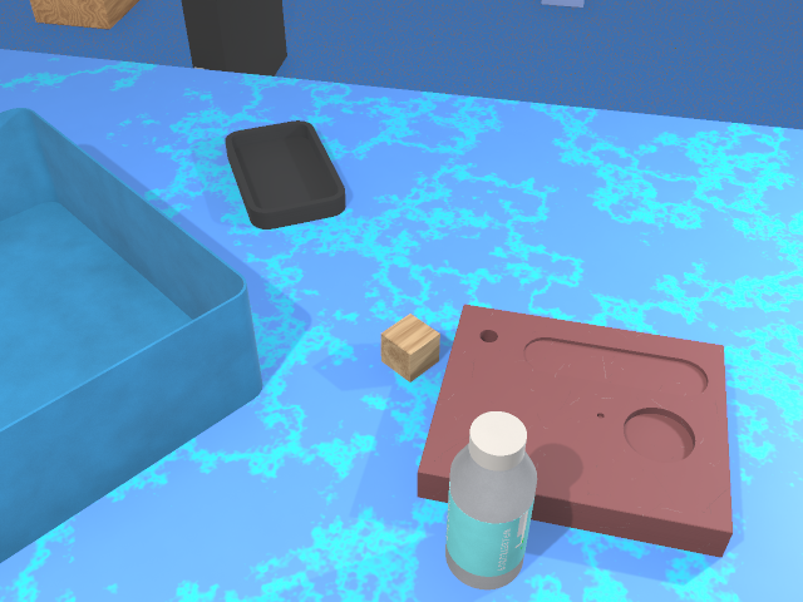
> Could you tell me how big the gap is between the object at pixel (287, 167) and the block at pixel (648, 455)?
approximately 18 centimeters
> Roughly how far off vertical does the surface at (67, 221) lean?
approximately 89 degrees
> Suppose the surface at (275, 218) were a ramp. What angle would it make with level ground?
approximately 89 degrees
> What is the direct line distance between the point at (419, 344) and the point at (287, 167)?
approximately 30 centimeters
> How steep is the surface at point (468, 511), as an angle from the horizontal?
approximately 89 degrees
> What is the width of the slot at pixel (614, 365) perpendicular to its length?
approximately 4 centimeters
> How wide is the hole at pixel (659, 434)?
approximately 5 centimeters
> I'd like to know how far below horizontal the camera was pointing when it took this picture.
approximately 42 degrees
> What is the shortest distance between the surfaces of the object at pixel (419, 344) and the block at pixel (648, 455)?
approximately 1 centimeter
